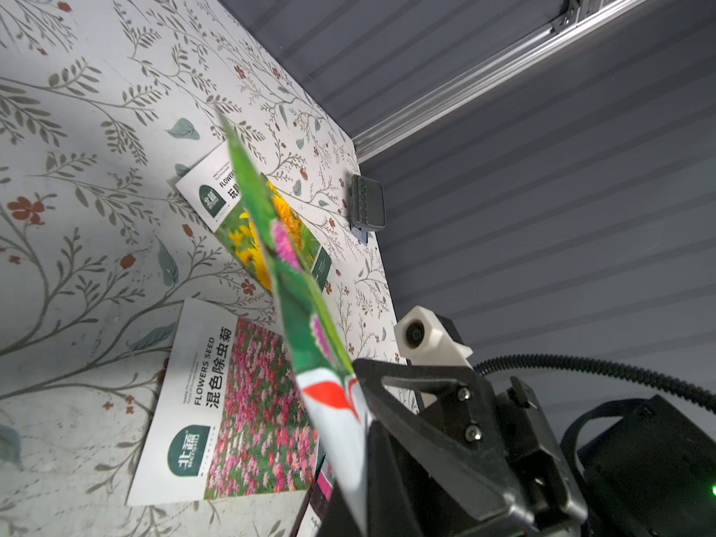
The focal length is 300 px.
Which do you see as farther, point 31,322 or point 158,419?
point 158,419

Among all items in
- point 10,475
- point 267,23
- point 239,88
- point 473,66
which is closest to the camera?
point 10,475

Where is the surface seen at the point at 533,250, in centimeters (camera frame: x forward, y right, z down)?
(51.7, 30.3, -3.0)

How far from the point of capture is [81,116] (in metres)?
0.187

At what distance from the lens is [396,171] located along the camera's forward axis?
66.7 centimetres

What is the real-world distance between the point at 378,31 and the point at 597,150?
39.9 cm

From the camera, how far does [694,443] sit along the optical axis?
0.460ft

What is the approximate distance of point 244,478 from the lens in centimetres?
20.7

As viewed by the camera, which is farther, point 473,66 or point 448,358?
point 473,66

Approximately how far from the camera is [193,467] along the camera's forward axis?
0.182 m

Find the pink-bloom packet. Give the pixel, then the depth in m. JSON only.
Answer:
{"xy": [248, 409], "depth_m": 0.226}

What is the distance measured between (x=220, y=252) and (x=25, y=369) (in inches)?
5.14

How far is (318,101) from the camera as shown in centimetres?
58.0

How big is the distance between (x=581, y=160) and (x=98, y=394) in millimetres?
655

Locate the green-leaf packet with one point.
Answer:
(298, 289)

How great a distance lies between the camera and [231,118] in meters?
0.311

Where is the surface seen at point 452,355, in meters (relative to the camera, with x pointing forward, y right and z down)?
(0.209, 0.066, 0.057)

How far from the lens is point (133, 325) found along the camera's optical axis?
0.177 meters

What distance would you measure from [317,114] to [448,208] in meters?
0.295
